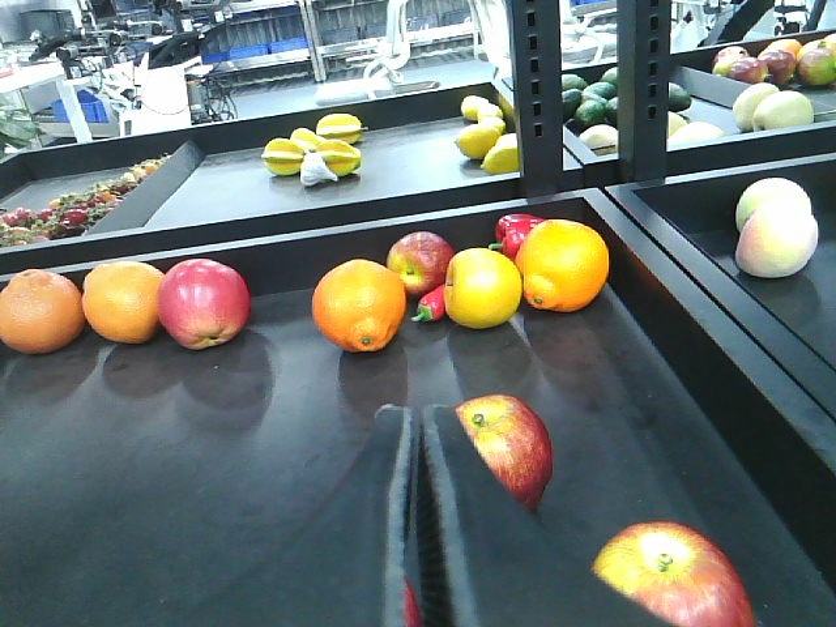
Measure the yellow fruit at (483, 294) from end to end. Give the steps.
True span: about 8.0 cm
Endpoints: (483, 248), (483, 328)
Apparent span = 328 - 248 = 80 px
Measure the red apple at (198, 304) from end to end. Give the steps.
True span: about 9.3 cm
Endpoints: (160, 304), (250, 304)
Apparent span = 250 - 160 = 90 px
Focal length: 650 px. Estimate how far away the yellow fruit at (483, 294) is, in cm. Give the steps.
Distance = focal length * true span / apparent span = 650 * 8.0 / 80 = 65.0 cm
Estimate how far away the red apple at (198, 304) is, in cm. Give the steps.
Distance = focal length * true span / apparent span = 650 * 9.3 / 90 = 67.2 cm
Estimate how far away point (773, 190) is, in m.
0.724
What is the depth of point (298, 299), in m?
0.804
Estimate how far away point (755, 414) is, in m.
0.434
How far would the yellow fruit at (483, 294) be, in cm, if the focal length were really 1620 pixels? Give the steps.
Distance = focal length * true span / apparent span = 1620 * 8.0 / 80 = 162.0 cm
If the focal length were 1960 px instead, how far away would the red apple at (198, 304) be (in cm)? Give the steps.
Distance = focal length * true span / apparent span = 1960 * 9.3 / 90 = 202.5 cm
